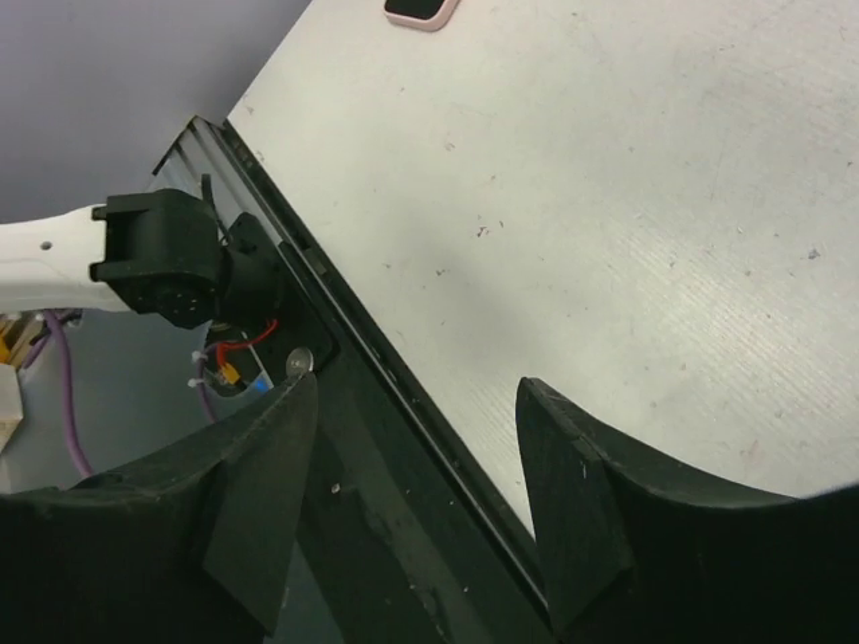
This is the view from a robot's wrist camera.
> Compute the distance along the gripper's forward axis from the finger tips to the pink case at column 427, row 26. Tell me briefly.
That'd be 40.3 centimetres.
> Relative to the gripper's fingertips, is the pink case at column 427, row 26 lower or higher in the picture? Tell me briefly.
The pink case at column 427, row 26 is higher in the picture.
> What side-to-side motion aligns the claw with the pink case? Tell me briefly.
Roughly 0.4 centimetres to the right.
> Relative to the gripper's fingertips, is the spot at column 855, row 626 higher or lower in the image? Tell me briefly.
In the image, the spot at column 855, row 626 appears lower than the gripper's fingertips.
